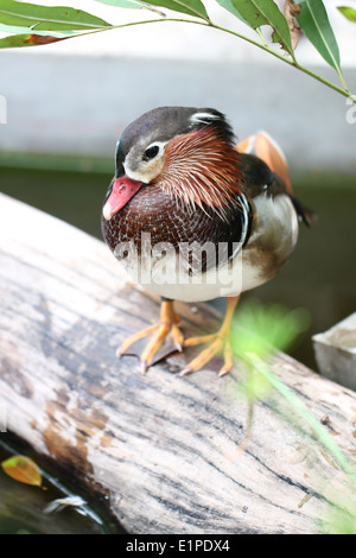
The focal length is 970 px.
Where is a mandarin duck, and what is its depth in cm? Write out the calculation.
Pixel: (197, 219)
Opposite edges: (197, 109), (199, 368)
Size in pixels = sqrt((199 - 197)**2 + (368 - 109)**2) = 259 px
True size ~ 23.0 cm
Distance from the camera = focal length * true size / size in pixels = 970 * 23.0 / 259 = 86.1 cm
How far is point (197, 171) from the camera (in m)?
0.86
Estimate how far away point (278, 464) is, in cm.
86.4
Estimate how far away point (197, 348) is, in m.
1.00
